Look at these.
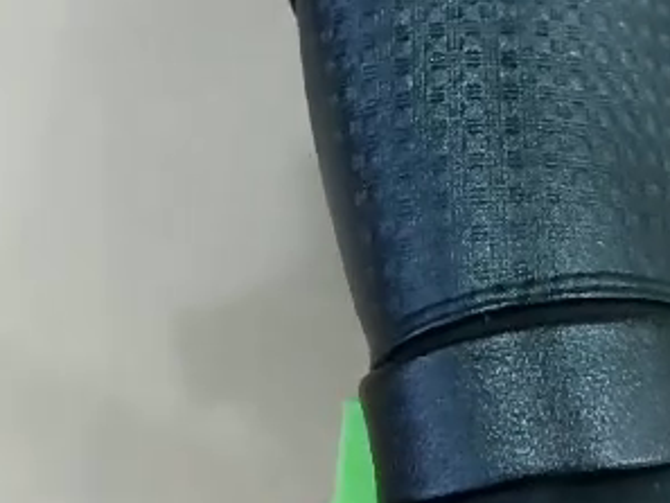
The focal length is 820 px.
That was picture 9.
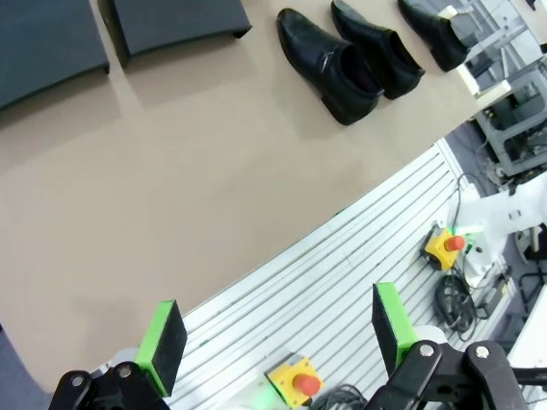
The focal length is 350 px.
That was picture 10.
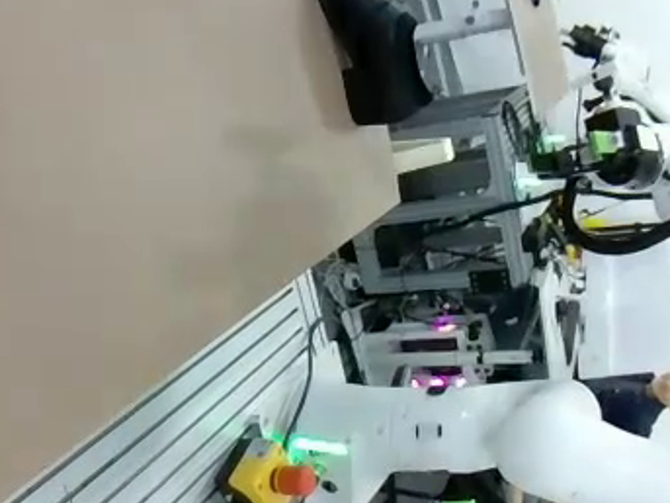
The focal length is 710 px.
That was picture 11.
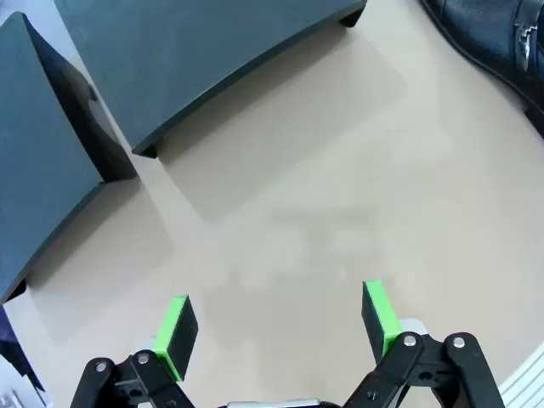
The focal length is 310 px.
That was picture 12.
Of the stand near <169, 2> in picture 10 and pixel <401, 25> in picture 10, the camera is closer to the stand near <169, 2> in picture 10.
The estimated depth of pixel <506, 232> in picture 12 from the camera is 22 cm.
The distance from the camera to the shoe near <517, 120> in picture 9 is 12 cm.
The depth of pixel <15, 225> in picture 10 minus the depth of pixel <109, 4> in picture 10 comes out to -7 cm.
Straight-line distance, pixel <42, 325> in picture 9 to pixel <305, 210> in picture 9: 9 cm.
